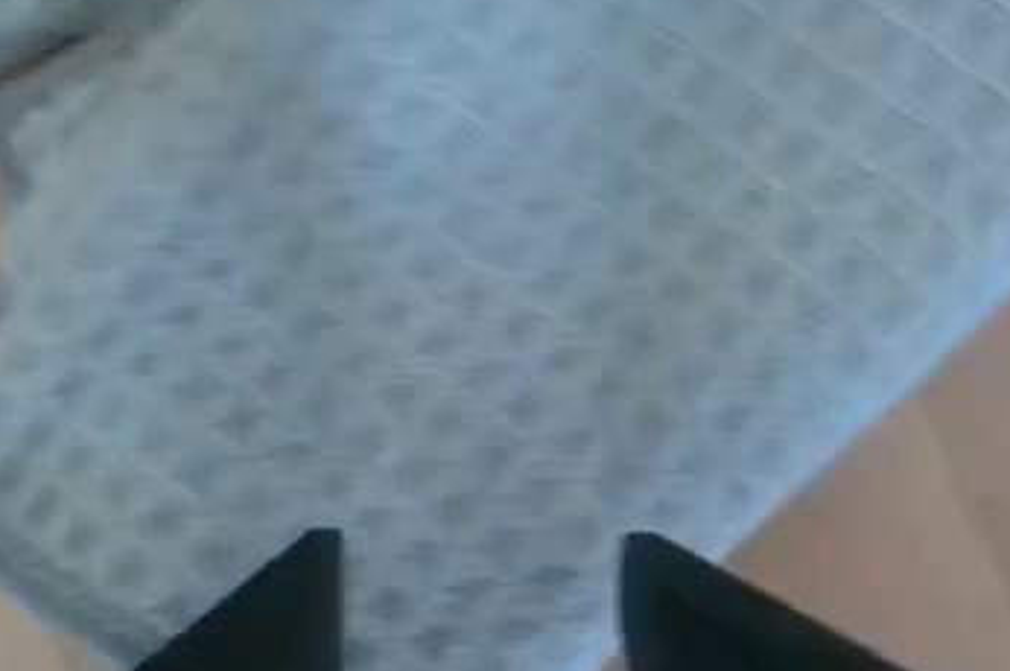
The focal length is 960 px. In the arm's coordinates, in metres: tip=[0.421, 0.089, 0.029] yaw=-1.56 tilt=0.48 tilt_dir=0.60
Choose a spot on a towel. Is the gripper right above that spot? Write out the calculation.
Towel: at (500, 266)
Where the gripper would land: (538, 548)
Offset right in the picture ≈ -0.006 m
Offset up in the picture ≈ 0.039 m
Picture right, in the arm's axes = (cos(yaw), sin(yaw)) = (cos(-1.56), sin(-1.56)) = (0.011, -1.000)
Picture up, in the arm's axes = (-sin(yaw), cos(yaw)) = (1.000, 0.011)
Move = offset right × picture right + offset up × picture up = -0.006 × (0.011, -1.000) + 0.039 × (1.000, 0.011) = (0.039, 0.006) m
Goal = tip + move = (0.421, 0.089) + (0.039, 0.006) = (0.460, 0.095) m
Length of the move = √(0.039² + 0.006²) = 0.039 m
Lined up (within 0.02 m)? 0.039 ≥ 0.02, so no
